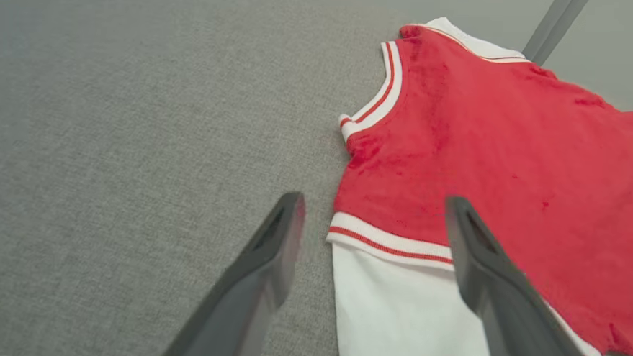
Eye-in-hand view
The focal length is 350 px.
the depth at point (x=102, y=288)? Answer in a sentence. Point (x=102, y=288) appears at a camera distance of 0.161 m.
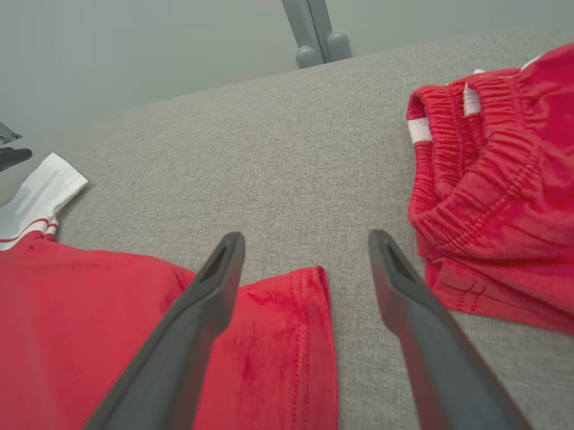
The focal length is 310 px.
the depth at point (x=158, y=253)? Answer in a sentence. Point (x=158, y=253) appears at a camera distance of 0.211 m.
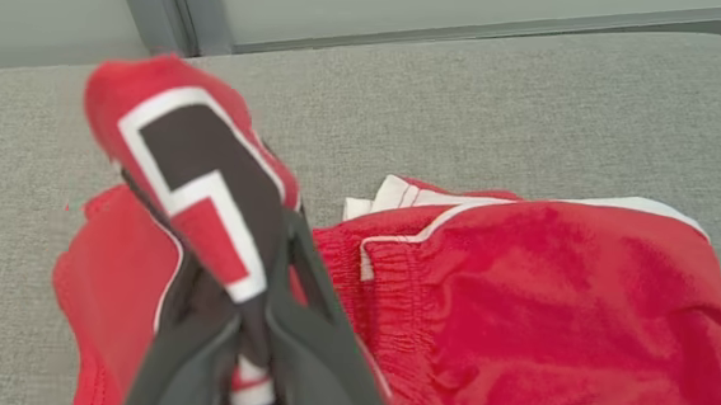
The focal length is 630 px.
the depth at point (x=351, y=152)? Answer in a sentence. Point (x=351, y=152) appears at a camera distance of 0.323 m.
